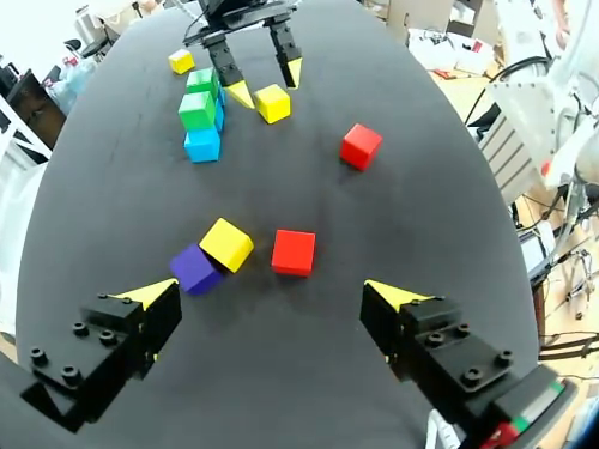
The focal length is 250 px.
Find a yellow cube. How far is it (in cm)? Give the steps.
Location: (228, 246)
Edges: (216, 260), (238, 229)
Size in the image = sqrt((238 - 216)**2 + (260 - 229)**2) = 38 px
True size ~ 3.1 cm
Depth = focal length * true size / size in the image = 250 * 3.1 / 38 = 20.4 cm
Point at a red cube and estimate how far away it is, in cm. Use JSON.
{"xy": [361, 144], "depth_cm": 23.0}
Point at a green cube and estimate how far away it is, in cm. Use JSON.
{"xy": [199, 108], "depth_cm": 23.4}
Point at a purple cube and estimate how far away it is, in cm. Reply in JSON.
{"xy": [191, 265], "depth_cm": 18.9}
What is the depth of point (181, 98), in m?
0.341
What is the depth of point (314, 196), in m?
0.241
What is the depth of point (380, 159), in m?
0.254
